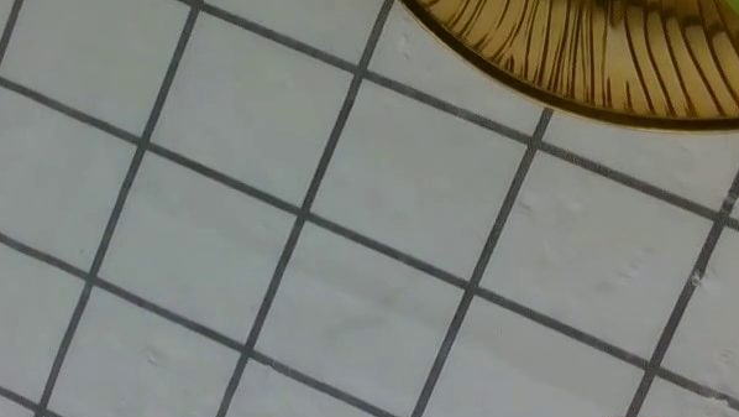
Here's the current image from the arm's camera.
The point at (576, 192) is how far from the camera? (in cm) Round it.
The point at (576, 192) sits about 29 cm away.

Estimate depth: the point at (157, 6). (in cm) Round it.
Estimated at 30 cm.

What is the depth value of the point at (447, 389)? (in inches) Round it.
It's 12 in away.

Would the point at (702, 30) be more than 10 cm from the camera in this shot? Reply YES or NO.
YES

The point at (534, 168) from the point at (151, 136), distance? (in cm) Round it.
It comes to 10 cm.

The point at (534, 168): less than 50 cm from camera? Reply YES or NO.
YES

